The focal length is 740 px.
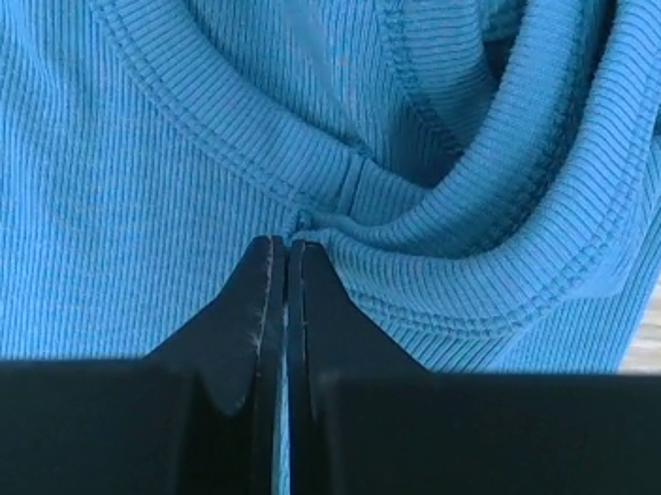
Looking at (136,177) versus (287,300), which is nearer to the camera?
(287,300)

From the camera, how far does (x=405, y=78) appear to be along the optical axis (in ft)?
0.493

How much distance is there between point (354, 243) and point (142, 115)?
0.053 m

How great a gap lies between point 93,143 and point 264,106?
0.127 ft

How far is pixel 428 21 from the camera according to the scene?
0.469 ft

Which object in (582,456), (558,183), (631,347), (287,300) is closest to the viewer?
(582,456)

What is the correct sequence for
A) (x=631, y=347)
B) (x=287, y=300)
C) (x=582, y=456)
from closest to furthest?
(x=582, y=456), (x=287, y=300), (x=631, y=347)

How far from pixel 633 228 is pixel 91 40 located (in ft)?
0.397

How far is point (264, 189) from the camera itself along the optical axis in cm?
16.0

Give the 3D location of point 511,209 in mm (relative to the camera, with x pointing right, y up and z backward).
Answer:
(38, 8, -156)

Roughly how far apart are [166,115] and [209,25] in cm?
2.1

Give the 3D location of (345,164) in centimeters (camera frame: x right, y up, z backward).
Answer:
(0.3, 1.8, -15.7)

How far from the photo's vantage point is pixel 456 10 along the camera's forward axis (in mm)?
141

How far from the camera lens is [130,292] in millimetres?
171

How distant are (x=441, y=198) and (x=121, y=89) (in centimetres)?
7.1

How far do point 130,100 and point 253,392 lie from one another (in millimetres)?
98

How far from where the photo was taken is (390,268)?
15.5 centimetres

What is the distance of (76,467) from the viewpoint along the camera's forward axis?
0.106 feet

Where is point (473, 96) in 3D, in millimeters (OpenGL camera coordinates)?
(29, 31, -151)

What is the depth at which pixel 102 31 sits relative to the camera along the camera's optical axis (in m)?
0.147

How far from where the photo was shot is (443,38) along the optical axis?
14.4 centimetres

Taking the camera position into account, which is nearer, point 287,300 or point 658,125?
point 287,300

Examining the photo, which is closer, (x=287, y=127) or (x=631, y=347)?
(x=287, y=127)
